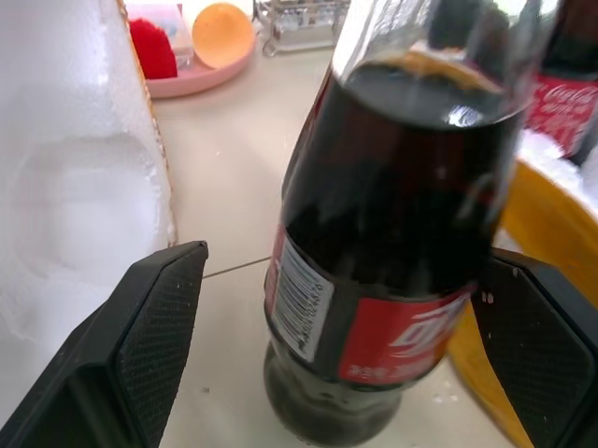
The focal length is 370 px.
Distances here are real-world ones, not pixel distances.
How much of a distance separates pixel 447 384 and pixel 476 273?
4.38 inches

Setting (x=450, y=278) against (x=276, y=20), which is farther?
(x=276, y=20)

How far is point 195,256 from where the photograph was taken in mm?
95

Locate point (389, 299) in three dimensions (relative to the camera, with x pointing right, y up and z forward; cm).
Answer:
(1.9, -1.6, 7.8)

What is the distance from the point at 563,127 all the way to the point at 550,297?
0.100 meters

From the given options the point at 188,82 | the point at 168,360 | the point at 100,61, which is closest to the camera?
the point at 168,360

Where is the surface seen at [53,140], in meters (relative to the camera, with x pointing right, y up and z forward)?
(-0.092, 0.032, 0.137)

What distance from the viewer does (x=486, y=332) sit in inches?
3.39

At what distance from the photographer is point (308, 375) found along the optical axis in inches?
4.08

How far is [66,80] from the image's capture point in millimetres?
131

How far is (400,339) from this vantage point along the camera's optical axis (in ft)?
0.280

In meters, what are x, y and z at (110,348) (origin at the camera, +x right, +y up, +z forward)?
(-0.029, -0.019, 0.057)

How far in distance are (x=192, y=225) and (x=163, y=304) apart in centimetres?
16.7

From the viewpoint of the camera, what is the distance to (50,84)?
126mm

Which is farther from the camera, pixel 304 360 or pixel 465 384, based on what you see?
pixel 465 384

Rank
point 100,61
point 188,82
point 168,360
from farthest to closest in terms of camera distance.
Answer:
point 188,82 > point 100,61 > point 168,360

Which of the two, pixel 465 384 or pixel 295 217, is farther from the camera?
pixel 465 384

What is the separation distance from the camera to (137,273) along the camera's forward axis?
0.073 metres

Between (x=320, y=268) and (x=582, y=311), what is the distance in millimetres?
48

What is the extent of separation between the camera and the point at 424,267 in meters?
0.076

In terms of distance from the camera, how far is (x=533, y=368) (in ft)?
0.227

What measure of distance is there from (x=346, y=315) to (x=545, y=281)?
1.59 inches

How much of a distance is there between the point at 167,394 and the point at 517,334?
2.82 inches
